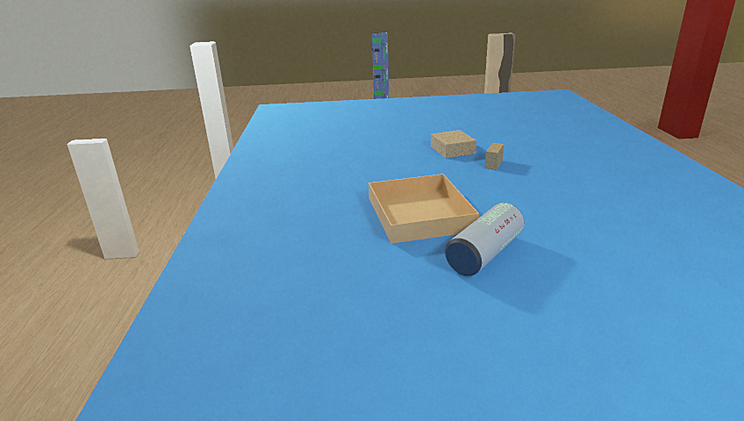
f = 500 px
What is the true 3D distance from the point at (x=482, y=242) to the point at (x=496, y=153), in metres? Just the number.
0.362
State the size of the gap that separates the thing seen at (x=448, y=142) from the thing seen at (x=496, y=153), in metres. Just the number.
0.042
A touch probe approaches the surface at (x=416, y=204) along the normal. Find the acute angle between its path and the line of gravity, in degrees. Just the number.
0
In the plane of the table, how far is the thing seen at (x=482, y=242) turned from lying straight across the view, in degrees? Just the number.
51
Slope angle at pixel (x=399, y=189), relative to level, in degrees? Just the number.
90
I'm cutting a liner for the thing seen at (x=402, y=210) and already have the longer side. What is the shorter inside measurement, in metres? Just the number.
0.131
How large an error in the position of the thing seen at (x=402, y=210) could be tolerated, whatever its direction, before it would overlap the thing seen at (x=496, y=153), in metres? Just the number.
0.131
